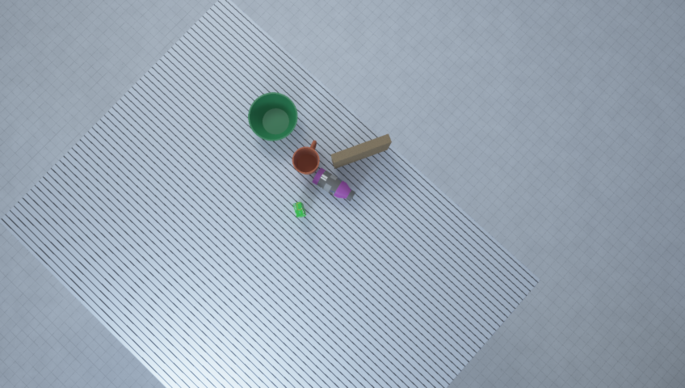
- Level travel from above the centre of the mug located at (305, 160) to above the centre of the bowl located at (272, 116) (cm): 14.9 cm
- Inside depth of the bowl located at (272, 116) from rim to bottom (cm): 5.1 cm
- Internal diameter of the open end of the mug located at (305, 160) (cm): 6.5 cm
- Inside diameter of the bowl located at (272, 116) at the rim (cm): 12.4 cm
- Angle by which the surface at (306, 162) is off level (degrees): 0 degrees
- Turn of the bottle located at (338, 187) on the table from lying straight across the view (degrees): 31 degrees
